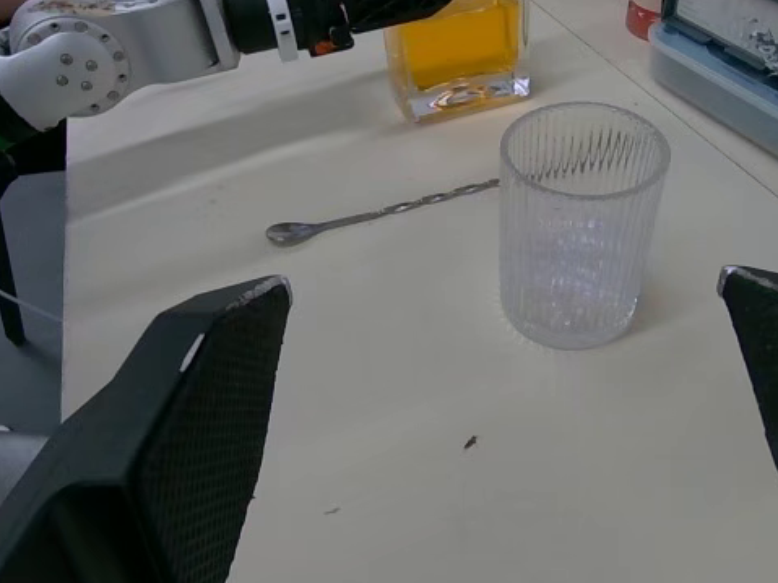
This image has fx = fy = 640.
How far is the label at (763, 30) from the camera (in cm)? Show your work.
Physical size: about 3.2 cm
Opposite edges: (753, 54), (776, 2)
Size in the image = sqrt((776 - 753)^2 + (54 - 2)^2) = 57 px
Depth = focal length * physical size / size in the image = 640 * 3.2 / 57 = 35.9 cm
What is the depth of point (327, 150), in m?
0.418
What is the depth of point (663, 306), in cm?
31.5
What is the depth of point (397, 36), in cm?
40.5
